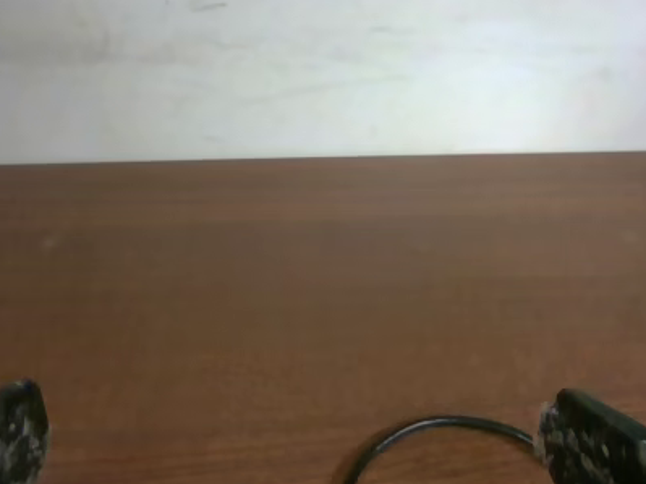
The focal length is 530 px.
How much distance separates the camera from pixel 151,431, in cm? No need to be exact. 29 cm or so.
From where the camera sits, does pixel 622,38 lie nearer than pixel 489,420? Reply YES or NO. NO.
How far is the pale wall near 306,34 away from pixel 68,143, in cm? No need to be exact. 30 cm or so.
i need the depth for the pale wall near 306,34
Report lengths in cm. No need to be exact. About 55 cm.
